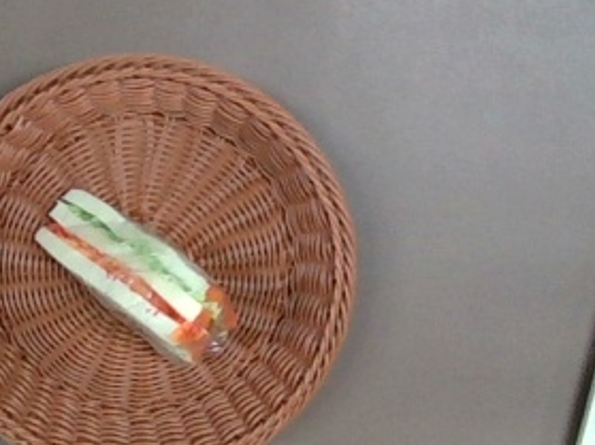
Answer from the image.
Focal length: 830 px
How far is the sandwich at pixel (135, 275) from where the picture was taken (centimeters)? A rough figure will do. Answer in JSON.

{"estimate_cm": 53}

Judge whether the basket at pixel (120, 426) lies more than 30 centimetres away from the camera. Answer in JSON.

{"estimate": true}

Tell me the distance between the camera and pixel (271, 1). Give it in centimeters. A rough figure will do. Answer in JSON.

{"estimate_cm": 59}

which of pixel (583, 96) and pixel (50, 120) does the camera see from farther away
Answer in JSON.

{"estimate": "pixel (583, 96)"}

Depth of pixel (293, 209) from the viewer (centimeters)? A rough figure will do. Answer in JSON.

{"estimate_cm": 59}

Say the depth of pixel (427, 390). Give it in centimeters. A rough figure will do. Answer in JSON.

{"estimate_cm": 65}

